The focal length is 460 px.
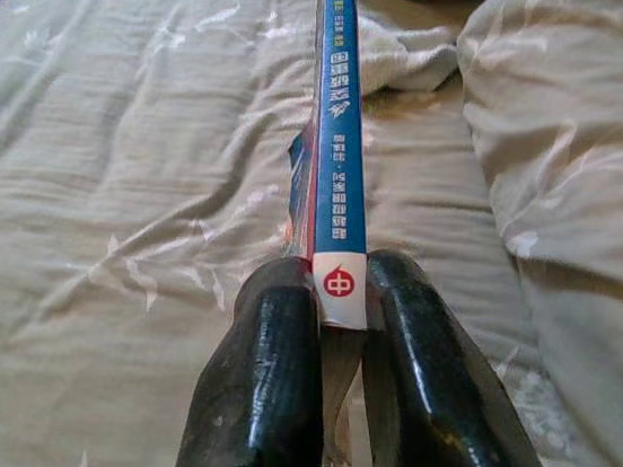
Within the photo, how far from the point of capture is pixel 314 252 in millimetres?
92

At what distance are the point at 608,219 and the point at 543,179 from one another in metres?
0.063

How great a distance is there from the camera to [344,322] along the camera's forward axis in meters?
0.082

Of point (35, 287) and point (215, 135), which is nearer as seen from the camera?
point (35, 287)

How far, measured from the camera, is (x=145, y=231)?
410 mm

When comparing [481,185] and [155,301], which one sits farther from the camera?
[481,185]

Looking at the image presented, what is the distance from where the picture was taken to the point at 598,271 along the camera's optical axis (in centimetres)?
26.1

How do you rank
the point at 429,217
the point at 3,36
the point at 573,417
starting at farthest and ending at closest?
the point at 3,36
the point at 429,217
the point at 573,417

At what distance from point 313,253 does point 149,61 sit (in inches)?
22.59

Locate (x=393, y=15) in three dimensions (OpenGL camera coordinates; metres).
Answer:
(0.108, 0.289, -0.599)

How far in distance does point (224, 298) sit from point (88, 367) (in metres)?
0.110

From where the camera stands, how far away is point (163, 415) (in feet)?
1.005

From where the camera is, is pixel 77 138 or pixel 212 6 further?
pixel 212 6

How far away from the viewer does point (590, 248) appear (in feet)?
0.898

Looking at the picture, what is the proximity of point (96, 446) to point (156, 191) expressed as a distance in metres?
0.234

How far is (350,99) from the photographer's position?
123 mm

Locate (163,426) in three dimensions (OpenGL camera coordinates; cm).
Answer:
(-10.1, -13.1, -30.2)

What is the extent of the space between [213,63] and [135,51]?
11.1 cm

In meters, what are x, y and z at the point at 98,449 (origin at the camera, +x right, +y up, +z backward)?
(-0.141, -0.143, -0.294)

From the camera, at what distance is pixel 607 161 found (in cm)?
30.1

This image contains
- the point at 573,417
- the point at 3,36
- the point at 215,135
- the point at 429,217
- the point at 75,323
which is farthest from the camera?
the point at 3,36

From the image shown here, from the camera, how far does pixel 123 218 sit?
0.422 m

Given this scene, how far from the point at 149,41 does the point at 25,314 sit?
1.326 feet
